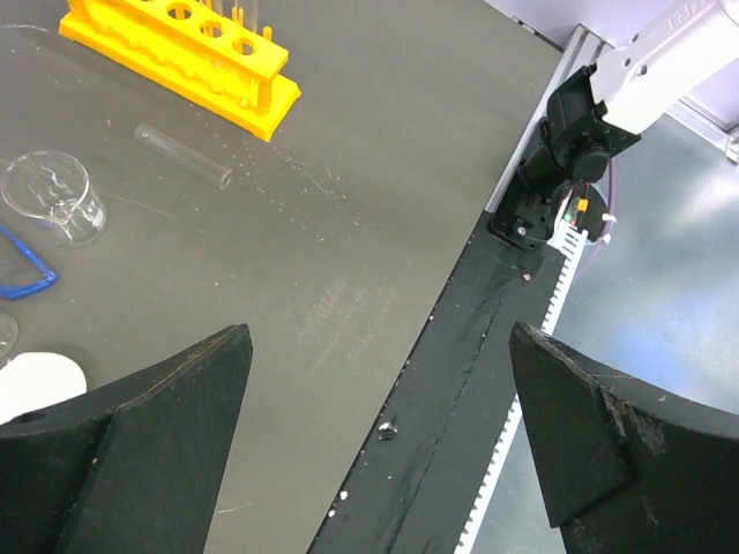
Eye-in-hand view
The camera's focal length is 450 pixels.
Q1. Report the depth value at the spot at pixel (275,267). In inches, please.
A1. 17.2 in

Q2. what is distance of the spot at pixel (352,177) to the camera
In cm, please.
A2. 49.4 cm

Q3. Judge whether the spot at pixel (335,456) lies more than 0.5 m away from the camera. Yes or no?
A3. no

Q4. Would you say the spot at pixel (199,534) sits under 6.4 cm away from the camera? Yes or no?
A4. no

